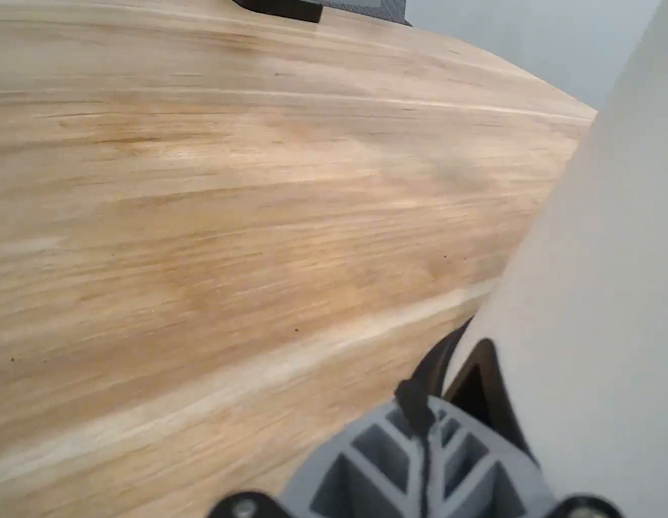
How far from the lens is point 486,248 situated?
0.244 metres

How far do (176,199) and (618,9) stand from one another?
108.98 inches

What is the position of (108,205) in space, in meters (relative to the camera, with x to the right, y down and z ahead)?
(-0.083, -0.020, 0.185)

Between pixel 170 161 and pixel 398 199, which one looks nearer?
pixel 170 161

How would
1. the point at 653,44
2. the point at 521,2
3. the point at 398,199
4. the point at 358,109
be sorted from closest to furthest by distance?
the point at 653,44 < the point at 398,199 < the point at 358,109 < the point at 521,2

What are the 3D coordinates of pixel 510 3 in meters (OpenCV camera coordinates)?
(0.950, -1.431, 2.557)

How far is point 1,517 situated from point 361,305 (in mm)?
122

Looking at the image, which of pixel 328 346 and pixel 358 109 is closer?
pixel 328 346

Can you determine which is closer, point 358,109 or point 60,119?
point 60,119

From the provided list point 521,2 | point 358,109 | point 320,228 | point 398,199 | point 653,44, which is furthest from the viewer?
point 521,2

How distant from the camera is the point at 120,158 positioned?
21.2 centimetres

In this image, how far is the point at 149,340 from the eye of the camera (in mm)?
142

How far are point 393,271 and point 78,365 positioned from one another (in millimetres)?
119

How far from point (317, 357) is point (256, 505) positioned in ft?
0.259

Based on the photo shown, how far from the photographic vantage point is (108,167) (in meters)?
0.204

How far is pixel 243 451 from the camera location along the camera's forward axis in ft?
0.398

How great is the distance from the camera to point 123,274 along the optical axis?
6.28 inches

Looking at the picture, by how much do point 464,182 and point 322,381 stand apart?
0.201m

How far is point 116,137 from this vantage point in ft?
0.737

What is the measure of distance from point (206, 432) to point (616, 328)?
0.099m

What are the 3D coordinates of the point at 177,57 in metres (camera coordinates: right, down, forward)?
(-0.104, -0.132, 0.328)

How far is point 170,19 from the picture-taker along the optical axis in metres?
0.397

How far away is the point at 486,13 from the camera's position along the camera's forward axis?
2.526m
